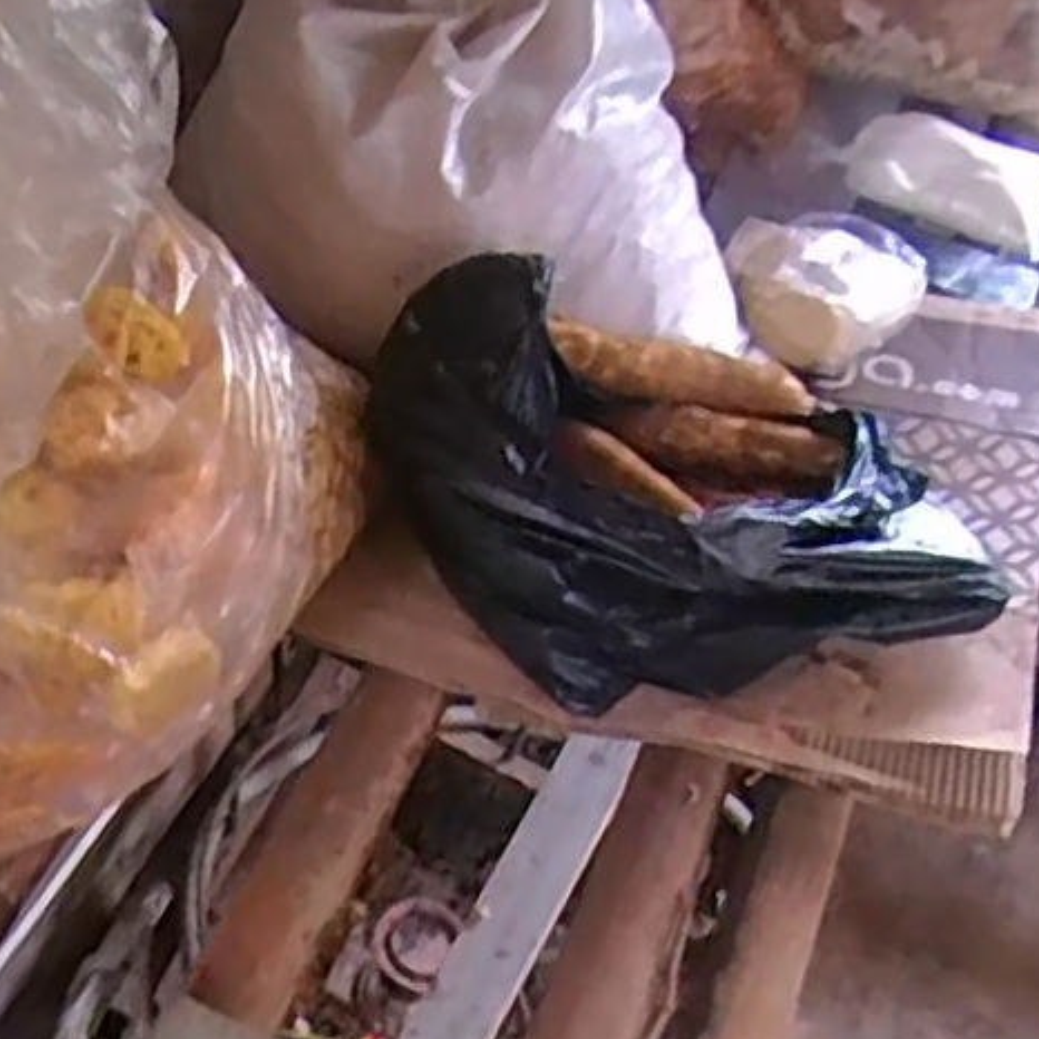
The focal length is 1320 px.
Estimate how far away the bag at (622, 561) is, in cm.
76.6
